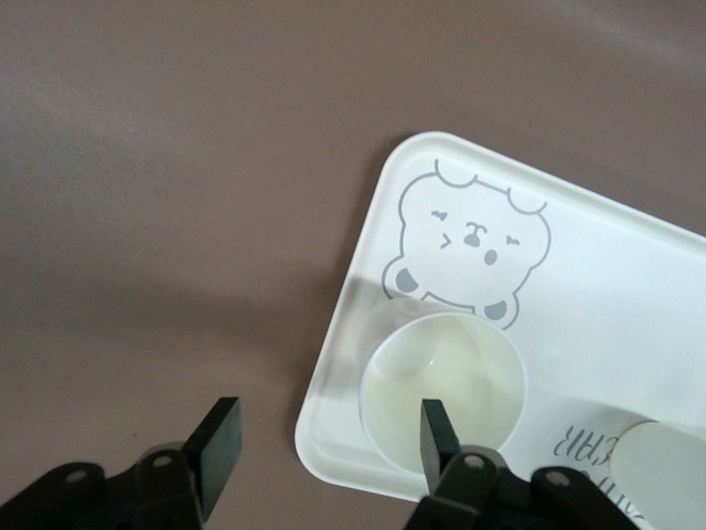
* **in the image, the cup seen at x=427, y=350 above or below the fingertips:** above
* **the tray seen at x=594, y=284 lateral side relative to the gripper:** right
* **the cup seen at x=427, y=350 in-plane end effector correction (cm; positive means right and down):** [5.4, -0.3]
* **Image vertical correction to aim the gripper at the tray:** up
